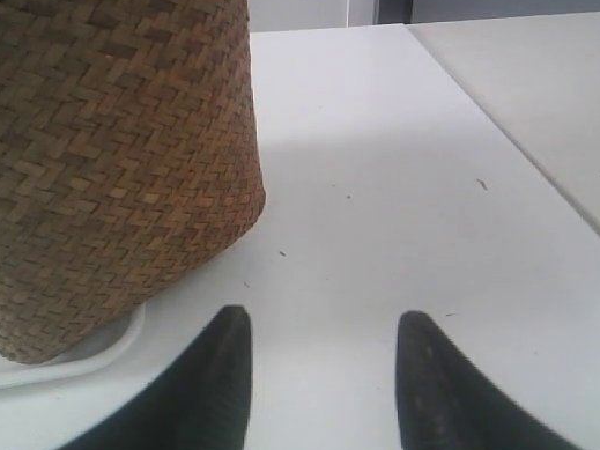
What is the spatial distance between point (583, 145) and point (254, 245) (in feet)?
0.956

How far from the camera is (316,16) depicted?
91.6cm

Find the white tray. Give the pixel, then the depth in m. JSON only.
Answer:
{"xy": [73, 366], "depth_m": 0.289}

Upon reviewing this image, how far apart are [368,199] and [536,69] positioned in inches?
12.48

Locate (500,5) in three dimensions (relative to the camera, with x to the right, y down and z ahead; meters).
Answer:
(0.353, -0.388, 0.985)

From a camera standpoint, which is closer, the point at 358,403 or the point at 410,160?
the point at 358,403

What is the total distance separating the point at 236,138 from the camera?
11.10 inches

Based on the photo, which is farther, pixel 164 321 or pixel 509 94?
pixel 509 94

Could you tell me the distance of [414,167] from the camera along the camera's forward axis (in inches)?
17.43

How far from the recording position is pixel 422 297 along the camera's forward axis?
327 mm

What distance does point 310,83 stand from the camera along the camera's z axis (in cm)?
57.8

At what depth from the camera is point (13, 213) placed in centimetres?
22.1

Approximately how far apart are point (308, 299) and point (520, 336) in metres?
0.117

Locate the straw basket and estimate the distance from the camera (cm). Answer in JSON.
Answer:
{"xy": [95, 132], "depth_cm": 21.9}

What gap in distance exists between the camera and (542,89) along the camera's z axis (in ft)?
1.837

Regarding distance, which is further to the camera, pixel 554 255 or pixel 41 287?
pixel 554 255

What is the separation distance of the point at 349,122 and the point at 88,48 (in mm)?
331

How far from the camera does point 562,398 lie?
0.267 meters

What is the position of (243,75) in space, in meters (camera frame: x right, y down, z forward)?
(-0.027, -0.071, 0.270)
